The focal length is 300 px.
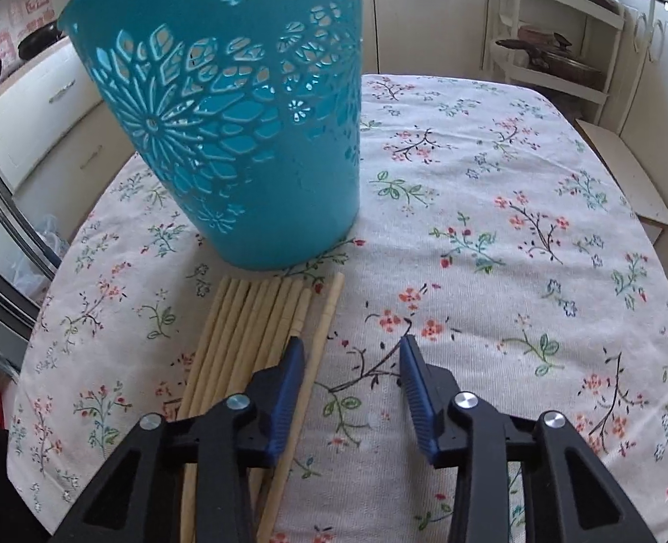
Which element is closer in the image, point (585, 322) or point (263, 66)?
point (263, 66)

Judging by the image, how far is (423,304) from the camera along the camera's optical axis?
0.136 m

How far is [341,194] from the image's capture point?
0.142m

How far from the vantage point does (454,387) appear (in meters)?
0.086

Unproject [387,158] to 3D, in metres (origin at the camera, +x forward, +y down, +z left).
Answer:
(0.202, -0.081, -0.038)

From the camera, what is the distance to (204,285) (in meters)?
0.161

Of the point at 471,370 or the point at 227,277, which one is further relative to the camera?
the point at 227,277

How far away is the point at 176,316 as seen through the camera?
151mm

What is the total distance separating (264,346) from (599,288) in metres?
0.184

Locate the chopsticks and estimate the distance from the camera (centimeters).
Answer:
(250, 331), 14.0 centimeters

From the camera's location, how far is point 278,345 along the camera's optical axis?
134mm

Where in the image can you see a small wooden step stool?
[621, 170]

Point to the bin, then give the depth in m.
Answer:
(236, 126), 0.086 m

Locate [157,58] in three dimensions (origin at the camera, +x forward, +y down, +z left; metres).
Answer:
(0.057, -0.060, 0.051)

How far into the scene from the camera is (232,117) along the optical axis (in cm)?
8.2

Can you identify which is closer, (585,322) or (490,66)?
(585,322)

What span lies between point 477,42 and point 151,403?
3.702 ft

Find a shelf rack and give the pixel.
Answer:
(547,44)

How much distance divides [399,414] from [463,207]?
0.124m

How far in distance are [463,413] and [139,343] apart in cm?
16.5

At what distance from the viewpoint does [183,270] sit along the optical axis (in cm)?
17.0
